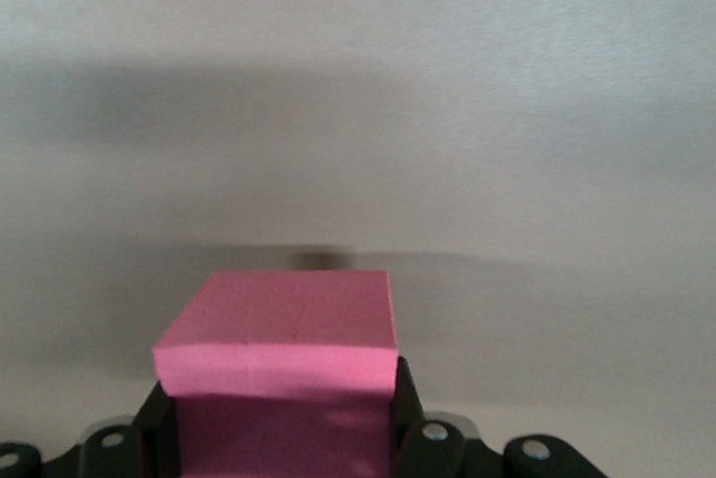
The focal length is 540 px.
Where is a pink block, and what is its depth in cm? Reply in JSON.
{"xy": [275, 362], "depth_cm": 12.5}
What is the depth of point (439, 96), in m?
0.20
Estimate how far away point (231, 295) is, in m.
0.16
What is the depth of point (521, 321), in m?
0.22
